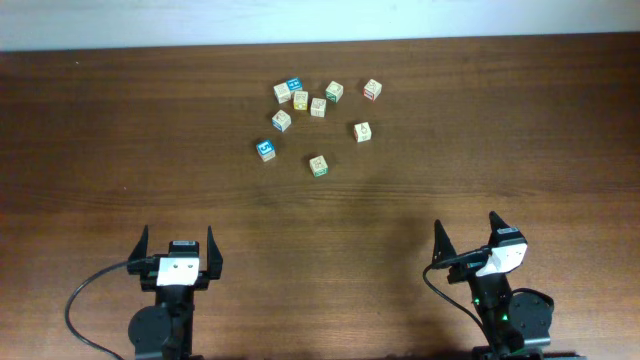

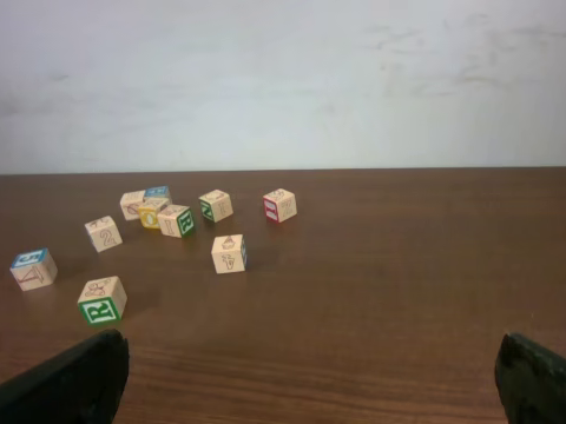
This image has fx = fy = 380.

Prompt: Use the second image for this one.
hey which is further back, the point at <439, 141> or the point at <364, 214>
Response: The point at <439, 141>

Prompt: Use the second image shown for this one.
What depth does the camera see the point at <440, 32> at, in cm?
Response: 50.2 centimeters

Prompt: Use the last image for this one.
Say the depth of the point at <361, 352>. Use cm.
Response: 30.1 centimeters

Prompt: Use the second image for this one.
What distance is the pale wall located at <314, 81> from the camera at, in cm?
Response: 57.4 centimeters

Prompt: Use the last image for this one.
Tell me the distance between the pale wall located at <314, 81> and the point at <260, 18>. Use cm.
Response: 11.7 centimeters

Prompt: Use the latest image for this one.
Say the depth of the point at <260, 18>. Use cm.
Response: 54.7 centimeters

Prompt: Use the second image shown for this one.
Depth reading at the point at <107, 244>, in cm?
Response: 48.9 centimeters

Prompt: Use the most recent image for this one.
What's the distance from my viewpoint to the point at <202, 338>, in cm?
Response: 33.8 centimeters

